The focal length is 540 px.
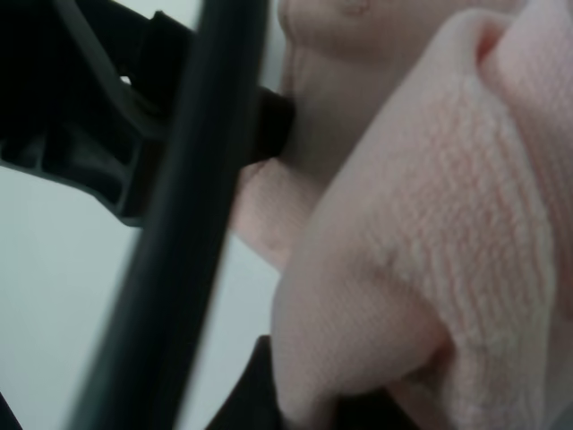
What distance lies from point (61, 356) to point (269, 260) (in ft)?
0.65

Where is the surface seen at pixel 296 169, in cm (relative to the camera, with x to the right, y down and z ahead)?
(0.3, -1.6, 18.4)

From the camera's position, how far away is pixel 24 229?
1.119 ft

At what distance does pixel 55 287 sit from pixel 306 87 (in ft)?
0.73

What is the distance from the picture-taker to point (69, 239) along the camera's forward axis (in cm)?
30.7

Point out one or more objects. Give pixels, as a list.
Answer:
- pink towel (430,225)

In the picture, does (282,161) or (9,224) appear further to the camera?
(9,224)

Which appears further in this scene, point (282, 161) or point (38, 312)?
point (38, 312)

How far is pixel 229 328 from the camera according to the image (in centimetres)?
22.4

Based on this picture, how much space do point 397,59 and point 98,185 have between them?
0.301 ft

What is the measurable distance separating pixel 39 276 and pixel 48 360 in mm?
53

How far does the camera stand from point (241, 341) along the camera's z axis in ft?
0.72

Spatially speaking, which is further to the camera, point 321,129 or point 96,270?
point 96,270

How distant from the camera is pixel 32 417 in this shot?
367 mm

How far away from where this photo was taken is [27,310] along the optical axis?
352 millimetres

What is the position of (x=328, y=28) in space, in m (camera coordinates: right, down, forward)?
(0.012, -0.057, 0.167)

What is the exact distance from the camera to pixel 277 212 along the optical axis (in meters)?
0.19

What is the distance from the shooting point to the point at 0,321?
383 mm
